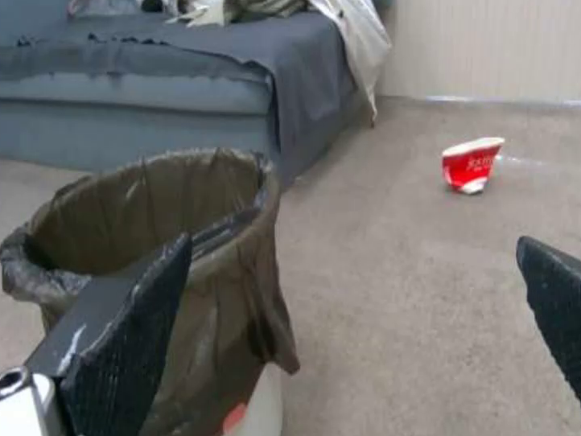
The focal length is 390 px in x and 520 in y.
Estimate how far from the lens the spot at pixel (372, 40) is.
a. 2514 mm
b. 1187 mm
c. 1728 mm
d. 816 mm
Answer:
b. 1187 mm
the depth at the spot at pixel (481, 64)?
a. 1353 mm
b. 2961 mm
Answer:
a. 1353 mm
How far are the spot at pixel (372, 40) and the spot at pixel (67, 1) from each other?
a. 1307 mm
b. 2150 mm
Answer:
a. 1307 mm
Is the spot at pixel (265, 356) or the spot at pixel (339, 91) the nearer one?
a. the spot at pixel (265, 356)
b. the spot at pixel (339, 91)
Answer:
a. the spot at pixel (265, 356)
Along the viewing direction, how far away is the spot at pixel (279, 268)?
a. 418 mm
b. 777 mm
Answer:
b. 777 mm
